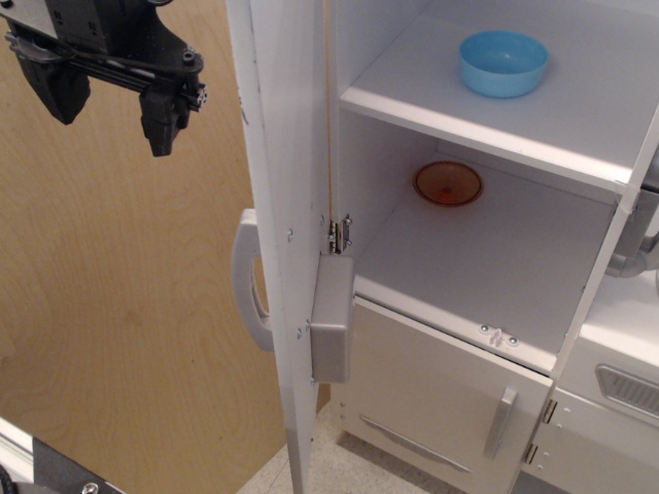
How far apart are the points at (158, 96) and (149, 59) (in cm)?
1.7
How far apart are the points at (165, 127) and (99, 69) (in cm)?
4.0
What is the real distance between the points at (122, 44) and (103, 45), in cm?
1.0
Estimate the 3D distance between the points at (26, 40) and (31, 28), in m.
0.015
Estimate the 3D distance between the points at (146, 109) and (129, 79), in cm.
1.7
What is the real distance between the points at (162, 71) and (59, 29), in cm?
4.6
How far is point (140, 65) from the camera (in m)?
0.279
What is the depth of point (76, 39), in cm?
27.5
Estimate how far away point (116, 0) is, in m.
0.266
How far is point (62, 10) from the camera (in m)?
0.262
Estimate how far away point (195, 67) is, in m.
0.278
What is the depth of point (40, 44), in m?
0.298
